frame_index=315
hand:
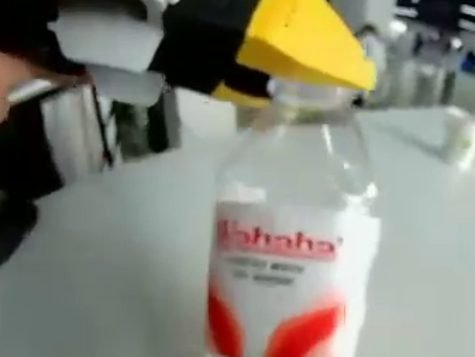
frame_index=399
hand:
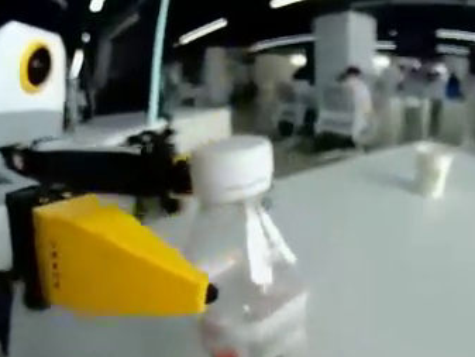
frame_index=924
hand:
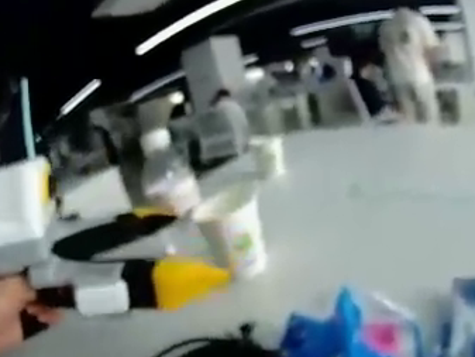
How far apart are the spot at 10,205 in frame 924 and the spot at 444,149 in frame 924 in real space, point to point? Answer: ~2.4 feet.
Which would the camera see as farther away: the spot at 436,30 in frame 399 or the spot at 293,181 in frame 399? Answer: The spot at 436,30 in frame 399.
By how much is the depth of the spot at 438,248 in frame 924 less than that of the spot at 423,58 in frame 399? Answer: 10.4 feet.
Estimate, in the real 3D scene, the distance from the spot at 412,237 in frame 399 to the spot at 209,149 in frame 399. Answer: ~1.1 feet.
